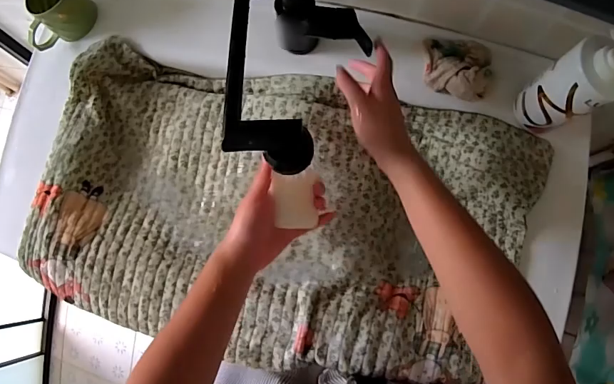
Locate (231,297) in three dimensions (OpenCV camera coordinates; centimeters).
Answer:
(-7.7, 10.8, 43.4)

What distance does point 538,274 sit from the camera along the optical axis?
53.2 centimetres

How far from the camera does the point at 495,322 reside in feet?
1.10

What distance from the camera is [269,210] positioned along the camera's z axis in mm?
480

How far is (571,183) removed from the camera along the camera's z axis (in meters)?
0.55

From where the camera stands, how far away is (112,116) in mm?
626

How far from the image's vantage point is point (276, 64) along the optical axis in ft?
1.96

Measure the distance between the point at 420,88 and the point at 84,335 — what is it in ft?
4.95

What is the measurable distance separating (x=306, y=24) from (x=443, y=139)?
0.25 meters

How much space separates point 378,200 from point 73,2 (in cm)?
53.8

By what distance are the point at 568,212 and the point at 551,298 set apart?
0.404 feet

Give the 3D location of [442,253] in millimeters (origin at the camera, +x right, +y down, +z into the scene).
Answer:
(124, 57, 387)

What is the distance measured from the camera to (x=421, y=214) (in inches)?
16.14

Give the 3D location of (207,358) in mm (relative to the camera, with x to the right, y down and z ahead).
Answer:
(-96, 161, 395)

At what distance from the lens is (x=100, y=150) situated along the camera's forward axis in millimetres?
606

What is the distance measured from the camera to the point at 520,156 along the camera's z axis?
548 millimetres

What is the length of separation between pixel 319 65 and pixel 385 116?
0.623 ft
